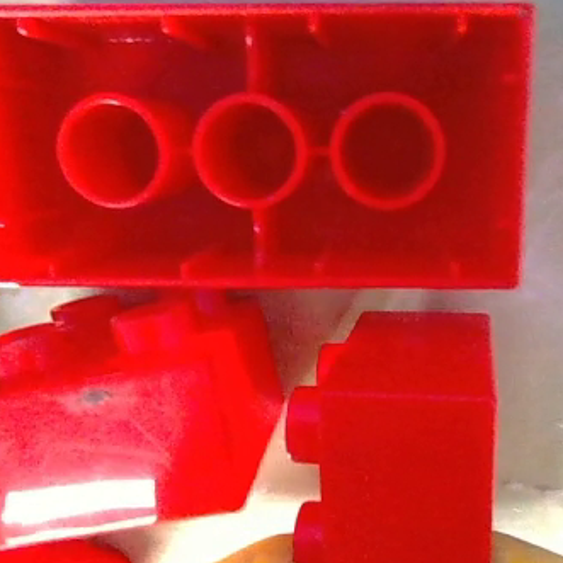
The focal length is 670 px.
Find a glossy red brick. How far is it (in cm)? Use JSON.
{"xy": [177, 143], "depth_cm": 7.8}
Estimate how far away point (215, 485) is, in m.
0.077
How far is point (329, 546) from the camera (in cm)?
7.9
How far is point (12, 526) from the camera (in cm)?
7.9
